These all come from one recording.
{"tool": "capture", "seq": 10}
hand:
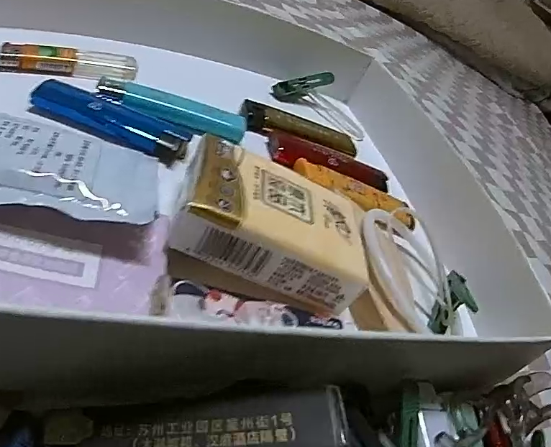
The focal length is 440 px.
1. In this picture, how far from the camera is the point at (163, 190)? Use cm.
About 18.2 cm
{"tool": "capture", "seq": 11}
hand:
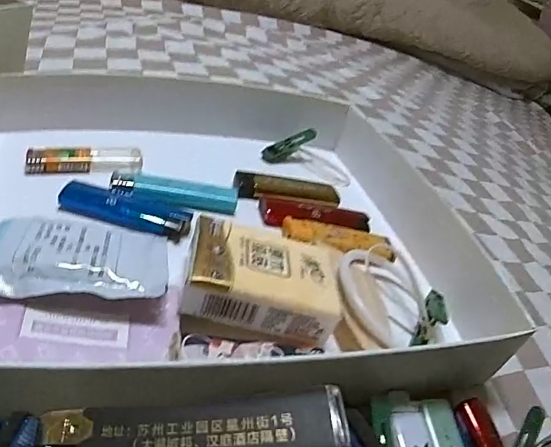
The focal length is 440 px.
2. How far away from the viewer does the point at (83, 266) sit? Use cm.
About 18.9 cm
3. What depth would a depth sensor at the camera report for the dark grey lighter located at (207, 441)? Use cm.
About 9.2 cm
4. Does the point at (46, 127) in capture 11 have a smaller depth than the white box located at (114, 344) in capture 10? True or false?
False
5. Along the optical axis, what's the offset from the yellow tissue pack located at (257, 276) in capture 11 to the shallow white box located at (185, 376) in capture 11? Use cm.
About -6.8 cm
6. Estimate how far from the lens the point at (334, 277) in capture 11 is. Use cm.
About 23.0 cm
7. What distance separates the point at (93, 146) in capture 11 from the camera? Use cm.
About 31.6 cm
